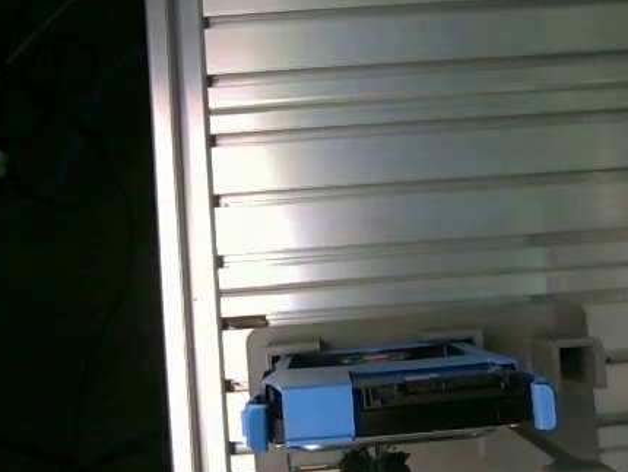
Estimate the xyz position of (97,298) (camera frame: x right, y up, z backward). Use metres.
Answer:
(-0.445, -0.130, -1.196)

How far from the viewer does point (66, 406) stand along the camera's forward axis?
117.8 centimetres

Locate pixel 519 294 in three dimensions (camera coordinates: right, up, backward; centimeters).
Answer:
(13.3, -3.8, -36.9)

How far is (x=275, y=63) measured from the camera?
38.7 cm

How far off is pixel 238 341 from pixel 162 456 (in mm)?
923

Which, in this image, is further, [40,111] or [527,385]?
[40,111]

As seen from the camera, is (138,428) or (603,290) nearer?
(603,290)

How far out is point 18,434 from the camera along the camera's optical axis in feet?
3.851

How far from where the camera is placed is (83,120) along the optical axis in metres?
1.234

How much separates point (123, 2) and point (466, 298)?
1159 mm

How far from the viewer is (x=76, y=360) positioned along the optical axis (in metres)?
1.185

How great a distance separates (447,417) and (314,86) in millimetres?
244

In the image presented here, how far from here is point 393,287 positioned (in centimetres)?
37.2

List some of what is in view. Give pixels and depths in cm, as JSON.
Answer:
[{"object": "grey holder", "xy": [577, 358], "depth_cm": 33.8}, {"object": "blue rails", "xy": [308, 408], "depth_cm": 21.0}]

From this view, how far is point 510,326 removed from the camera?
14.26 inches

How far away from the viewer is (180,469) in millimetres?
363

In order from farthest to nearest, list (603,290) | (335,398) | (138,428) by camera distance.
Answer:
(138,428) > (603,290) > (335,398)

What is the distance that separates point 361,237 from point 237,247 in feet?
0.264
